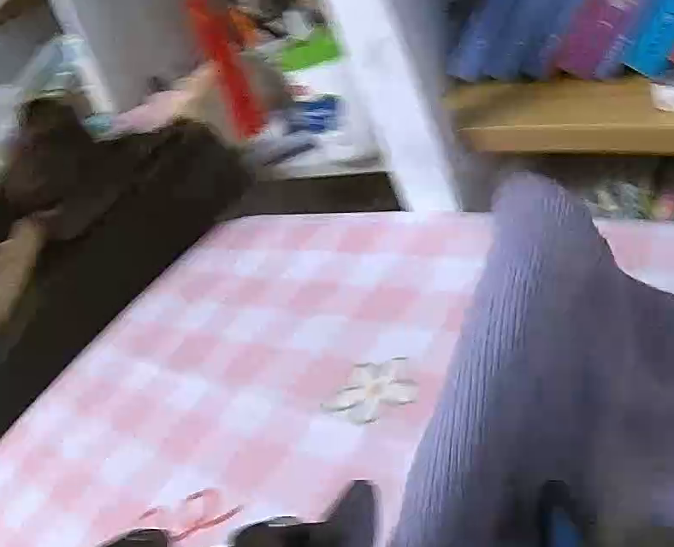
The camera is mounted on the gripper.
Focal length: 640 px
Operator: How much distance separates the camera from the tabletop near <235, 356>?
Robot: 33.1cm
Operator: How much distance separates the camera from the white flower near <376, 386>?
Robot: 26.5cm
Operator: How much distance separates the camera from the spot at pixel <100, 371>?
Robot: 38.5cm
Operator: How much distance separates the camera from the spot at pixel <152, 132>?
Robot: 54.3cm
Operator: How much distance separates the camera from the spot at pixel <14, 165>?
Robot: 43.3cm
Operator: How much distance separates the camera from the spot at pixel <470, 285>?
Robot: 29.5cm
